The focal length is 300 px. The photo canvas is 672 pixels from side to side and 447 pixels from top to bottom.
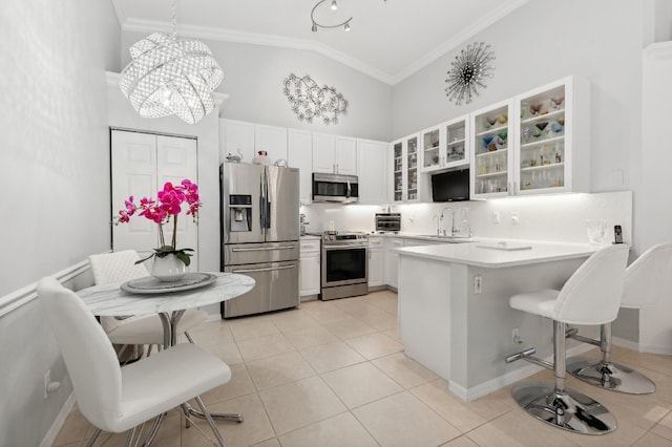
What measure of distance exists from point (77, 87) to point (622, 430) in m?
4.22

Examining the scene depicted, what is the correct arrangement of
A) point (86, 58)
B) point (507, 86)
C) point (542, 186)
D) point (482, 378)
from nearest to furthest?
point (482, 378)
point (86, 58)
point (542, 186)
point (507, 86)

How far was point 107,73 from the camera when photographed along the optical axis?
3088 millimetres

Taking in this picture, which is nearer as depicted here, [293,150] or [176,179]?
[176,179]

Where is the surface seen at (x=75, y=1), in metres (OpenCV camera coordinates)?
(-1.91, -1.63, 2.22)

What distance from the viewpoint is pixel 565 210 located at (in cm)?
325

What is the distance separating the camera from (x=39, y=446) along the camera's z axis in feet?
5.11

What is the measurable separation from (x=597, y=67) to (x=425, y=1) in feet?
6.80

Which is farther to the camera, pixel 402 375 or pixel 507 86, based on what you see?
pixel 507 86

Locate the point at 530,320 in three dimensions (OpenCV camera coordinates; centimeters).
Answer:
(150, 75, 233)

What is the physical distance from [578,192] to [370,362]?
2642 millimetres

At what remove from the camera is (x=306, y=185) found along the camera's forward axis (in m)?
4.65

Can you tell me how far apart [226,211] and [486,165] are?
3.32m

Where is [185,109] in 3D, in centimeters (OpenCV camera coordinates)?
(-112, -84, 224)

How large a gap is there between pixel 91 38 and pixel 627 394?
504cm

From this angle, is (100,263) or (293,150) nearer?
(100,263)

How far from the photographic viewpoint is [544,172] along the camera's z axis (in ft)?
10.7

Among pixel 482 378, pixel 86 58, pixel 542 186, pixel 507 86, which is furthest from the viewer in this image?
pixel 507 86

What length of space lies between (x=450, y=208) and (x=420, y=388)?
9.93 feet

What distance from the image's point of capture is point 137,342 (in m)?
1.95

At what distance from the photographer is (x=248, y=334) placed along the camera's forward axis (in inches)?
128

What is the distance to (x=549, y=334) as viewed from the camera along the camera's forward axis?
245 centimetres

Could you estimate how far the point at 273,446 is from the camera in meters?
1.63
